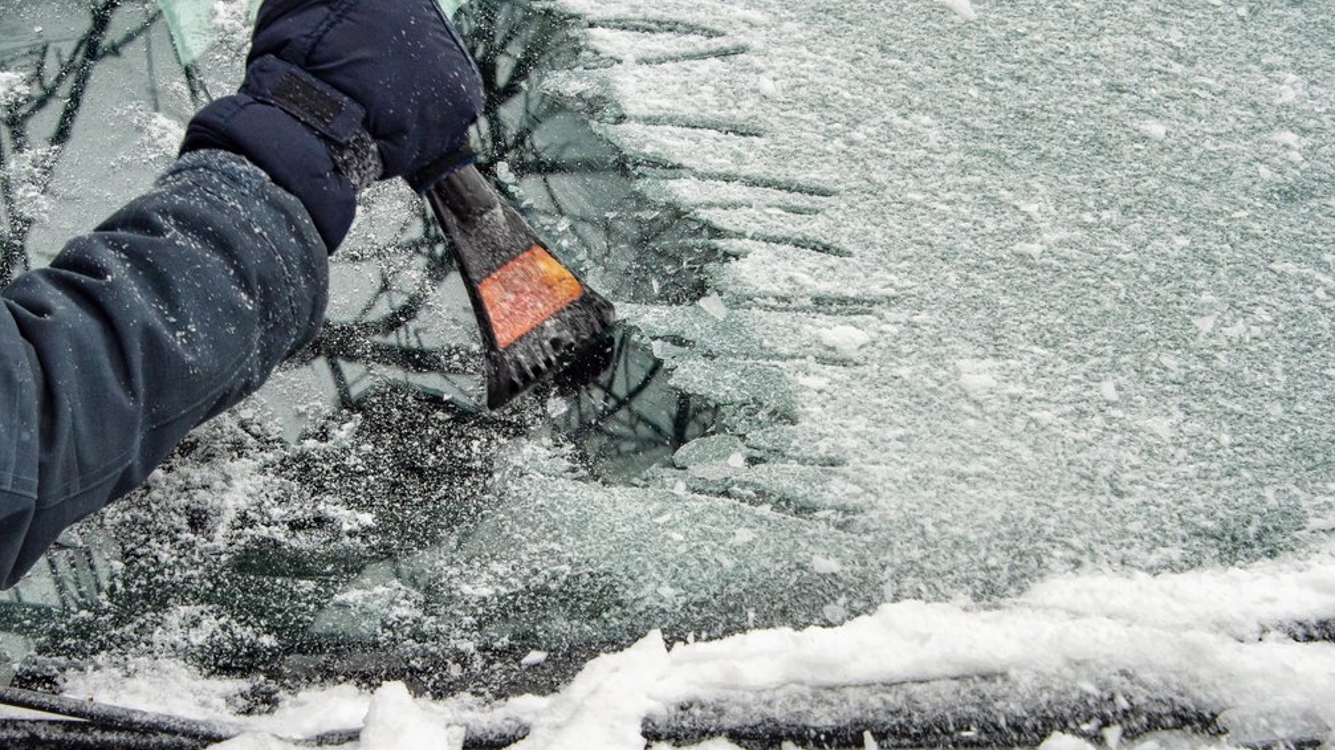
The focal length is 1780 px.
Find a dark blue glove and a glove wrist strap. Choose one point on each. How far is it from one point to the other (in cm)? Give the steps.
Dark blue glove: at (349, 81), depth ≈ 109.7 cm
Glove wrist strap: at (317, 115), depth ≈ 107.2 cm
Offset in the image plane ≈ 2.9 cm
Depth offset = 109.7 − 107.2 = 2.5 cm
Straight-line distance = √(offset in the image plane² + depth offset²) = √(2.9² + 2.5²) = 3.8 cm
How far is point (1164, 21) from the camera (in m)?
1.395
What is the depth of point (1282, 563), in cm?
104.8
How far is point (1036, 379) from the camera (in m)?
1.132
